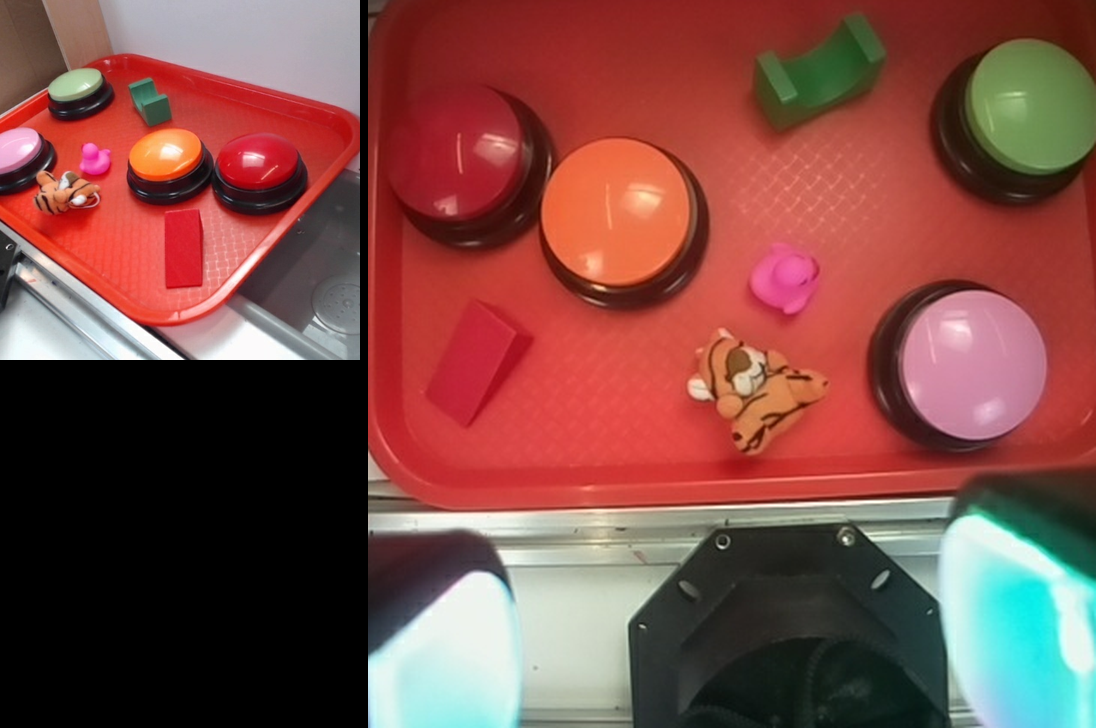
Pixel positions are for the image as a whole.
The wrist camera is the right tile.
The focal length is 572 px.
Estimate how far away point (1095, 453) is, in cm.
28.7
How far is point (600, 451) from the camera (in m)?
0.295
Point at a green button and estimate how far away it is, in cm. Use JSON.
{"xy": [1027, 109], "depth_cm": 27.6}
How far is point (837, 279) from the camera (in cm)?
30.3
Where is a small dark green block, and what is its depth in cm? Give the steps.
Position in the image: (819, 73)
Opposite edges: (756, 99), (881, 44)
Apparent size = √((881 - 756)² + (99 - 44)²) = 137 px
Actual size ≈ 6.9 cm
Distance = focal length × actual size / apparent size = 572 × 6.9 / 137 = 28.8 cm
